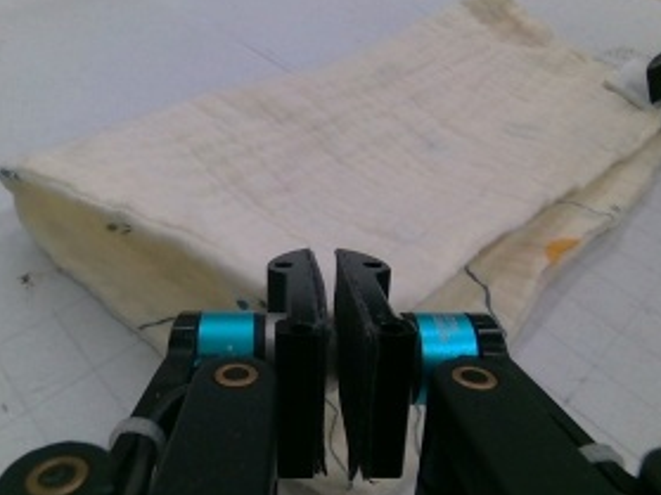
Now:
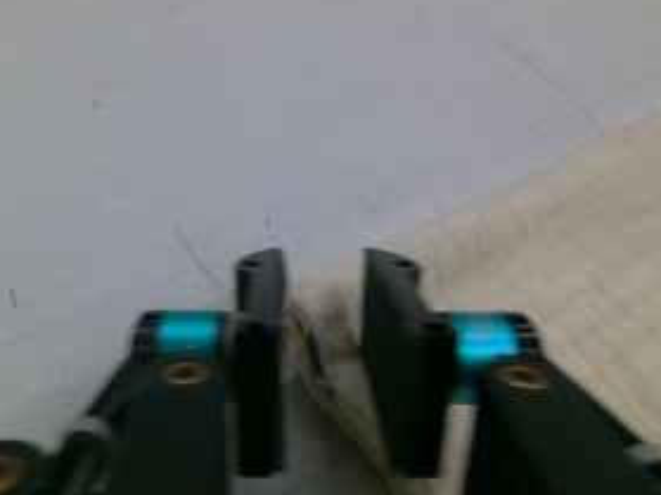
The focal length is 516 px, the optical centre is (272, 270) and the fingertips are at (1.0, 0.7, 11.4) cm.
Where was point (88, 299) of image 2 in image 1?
out of view
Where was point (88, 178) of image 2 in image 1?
out of view
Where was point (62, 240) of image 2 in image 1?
out of view
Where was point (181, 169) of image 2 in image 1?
[10, 139]
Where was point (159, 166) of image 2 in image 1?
out of view
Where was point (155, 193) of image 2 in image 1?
out of view
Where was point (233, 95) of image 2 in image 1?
[50, 94]
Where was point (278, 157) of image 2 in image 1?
[83, 127]
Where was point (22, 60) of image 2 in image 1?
out of view
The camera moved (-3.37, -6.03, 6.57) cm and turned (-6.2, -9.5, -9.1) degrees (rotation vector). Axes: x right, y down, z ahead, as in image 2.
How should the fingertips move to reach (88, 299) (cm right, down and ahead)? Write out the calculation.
Same point in image 1: out of view, so can't triangulate
Depth ≈ 12.4 cm
Right of the camera = (x - centre x) * depth / focal length = (88 - 272) * 12.4 / 516 = -4.4 cm
Down from the camera = (y - centre y) * depth / focal length = (299 - 270) * 12.4 / 516 = 0.7 cm
Offset = (right, down, depth) - fingertips = (-4.4, 0.7, 12.4) - (1.0, 0.7, 11.4) = (-5.4, 0.0, 1.0) cm
Is that point where the fingertips would close? no
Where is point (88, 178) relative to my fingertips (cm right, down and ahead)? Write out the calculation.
Same point in image 1: out of view, so can't triangulate
Depth ≈ 14.6 cm
Right of the camera = (x - centre x) * depth / focal length = (88 - 272) * 14.6 / 516 = -5.2 cm
Down from the camera = (y - centre y) * depth / focal length = (178 - 270) * 14.6 / 516 = -2.6 cm
Offset = (right, down, depth) - fingertips = (-5.2, -2.6, 14.6) - (1.0, 0.7, 11.4) = (-6.2, -3.3, 3.2) cm
Is that point where the fingertips would close? no
